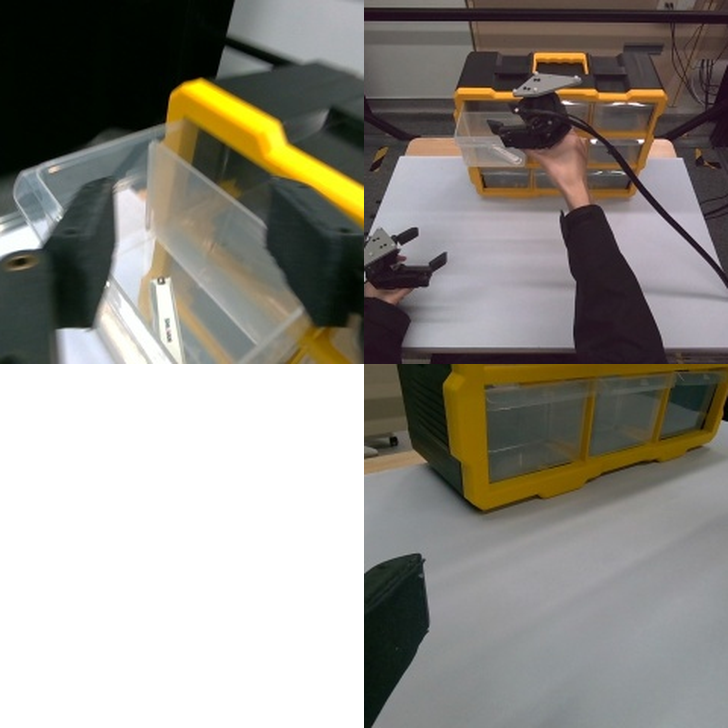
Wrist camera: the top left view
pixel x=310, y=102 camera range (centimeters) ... 20
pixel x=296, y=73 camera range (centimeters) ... 24
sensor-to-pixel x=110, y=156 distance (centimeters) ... 17
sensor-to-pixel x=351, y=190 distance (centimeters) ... 14
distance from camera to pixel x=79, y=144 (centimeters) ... 168
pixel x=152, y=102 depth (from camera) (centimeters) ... 186
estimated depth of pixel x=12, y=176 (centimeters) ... 151
